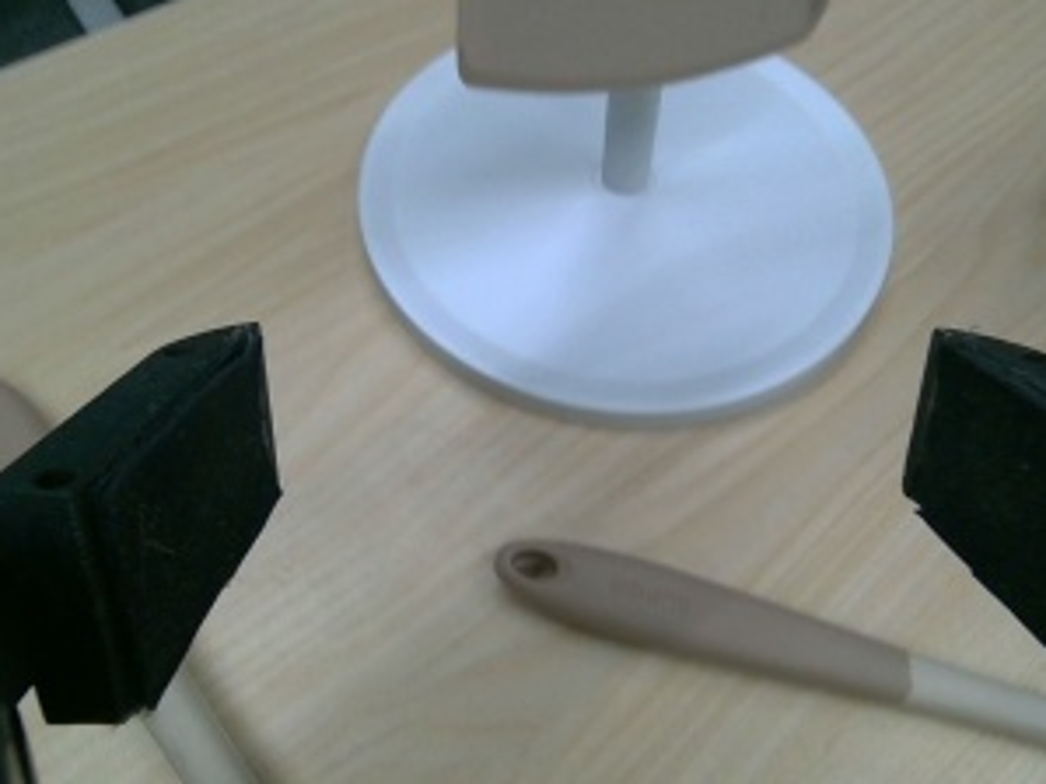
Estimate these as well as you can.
How much is the width of the tan handle at (634, 600)? Reply in plain English.
The tan handle at (634, 600) is roughly 1.9 cm across.
What distance is the tan handle at (634, 600) from the camera at? Reply in plain English.
The estimated depth of the tan handle at (634, 600) from the camera is 21.2 cm.
